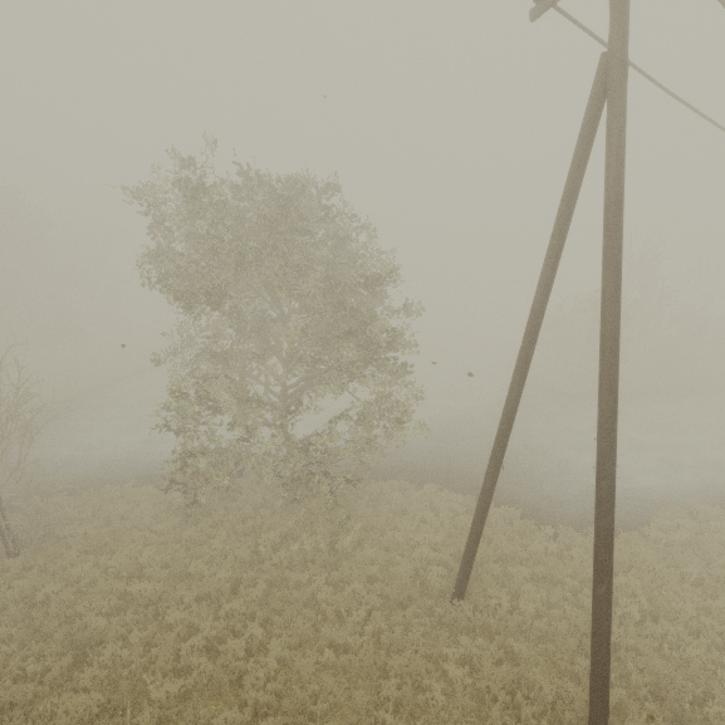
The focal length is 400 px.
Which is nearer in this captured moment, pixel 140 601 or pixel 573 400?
pixel 140 601

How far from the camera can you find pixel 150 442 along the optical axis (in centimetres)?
2163

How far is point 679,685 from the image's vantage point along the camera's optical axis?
7241 millimetres

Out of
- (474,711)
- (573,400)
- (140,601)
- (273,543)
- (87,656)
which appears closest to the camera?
(474,711)

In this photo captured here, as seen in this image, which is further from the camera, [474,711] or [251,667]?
[251,667]

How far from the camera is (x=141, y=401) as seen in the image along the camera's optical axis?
29568 mm

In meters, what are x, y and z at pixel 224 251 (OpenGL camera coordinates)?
(-3.90, 3.11, -11.46)

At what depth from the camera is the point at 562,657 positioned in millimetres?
8473

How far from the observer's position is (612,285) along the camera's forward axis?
5.38 m

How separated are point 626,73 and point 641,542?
11.5 m

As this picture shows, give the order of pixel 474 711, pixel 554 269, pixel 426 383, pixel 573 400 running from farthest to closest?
pixel 426 383 > pixel 573 400 > pixel 474 711 > pixel 554 269

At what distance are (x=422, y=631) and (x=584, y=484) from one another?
32.6 feet

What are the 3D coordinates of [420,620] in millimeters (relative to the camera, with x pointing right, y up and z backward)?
(1352, -6029, -9269)

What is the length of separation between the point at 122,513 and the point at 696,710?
16.1 meters

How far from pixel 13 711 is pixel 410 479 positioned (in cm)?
1250

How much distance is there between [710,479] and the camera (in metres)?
15.8

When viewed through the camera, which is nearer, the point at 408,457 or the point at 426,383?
the point at 408,457

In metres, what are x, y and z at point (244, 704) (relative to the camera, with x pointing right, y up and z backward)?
(-2.27, -6.58, -7.62)

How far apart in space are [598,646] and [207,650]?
7977mm

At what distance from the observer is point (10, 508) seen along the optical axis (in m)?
15.3

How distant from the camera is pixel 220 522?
13.6 metres
